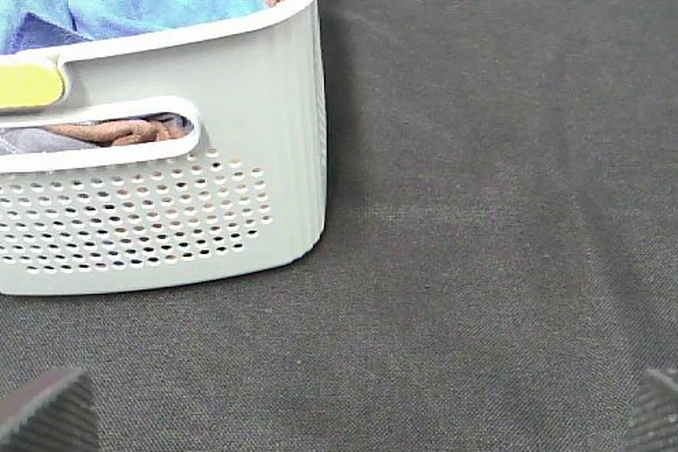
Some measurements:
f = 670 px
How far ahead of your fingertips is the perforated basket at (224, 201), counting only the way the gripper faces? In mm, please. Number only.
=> 269
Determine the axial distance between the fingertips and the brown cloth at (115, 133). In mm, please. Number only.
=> 355
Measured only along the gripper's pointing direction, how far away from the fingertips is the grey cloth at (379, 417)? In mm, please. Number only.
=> 221
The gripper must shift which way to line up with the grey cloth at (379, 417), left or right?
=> right
